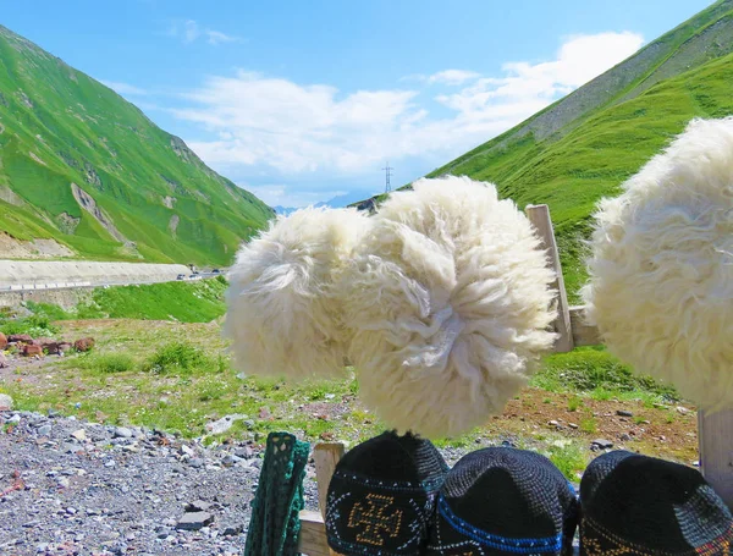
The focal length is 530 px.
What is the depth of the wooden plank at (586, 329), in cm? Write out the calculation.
Endpoints: (582, 305), (587, 345)
True size ≈ 9.9 cm
Apparent size = √((587 - 582)² + (345 - 305)²) = 40 px
Distance = focal length · true size / apparent size = 530 · 9.9 / 40 = 131.2 cm
